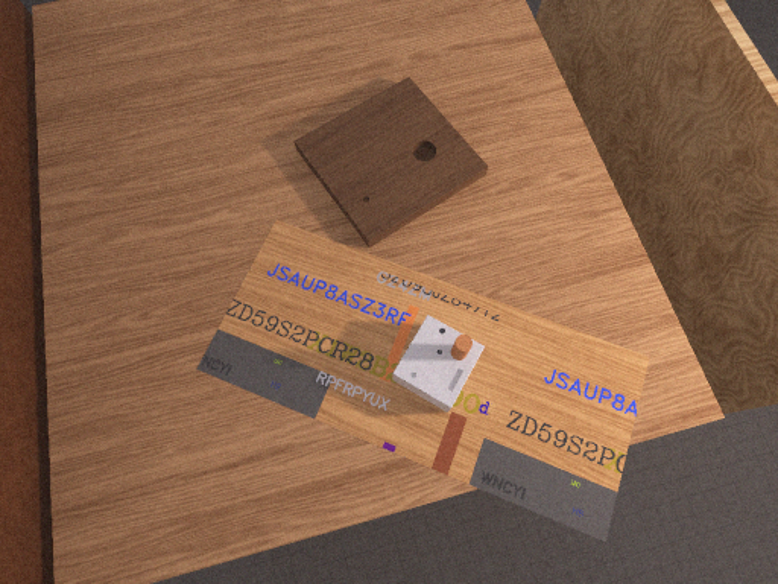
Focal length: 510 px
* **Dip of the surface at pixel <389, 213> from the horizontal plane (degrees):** 0
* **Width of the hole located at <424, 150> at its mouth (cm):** 3.6
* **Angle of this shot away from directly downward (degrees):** 20
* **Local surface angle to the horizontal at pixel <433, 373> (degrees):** 0
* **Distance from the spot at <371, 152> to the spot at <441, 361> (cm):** 32.8
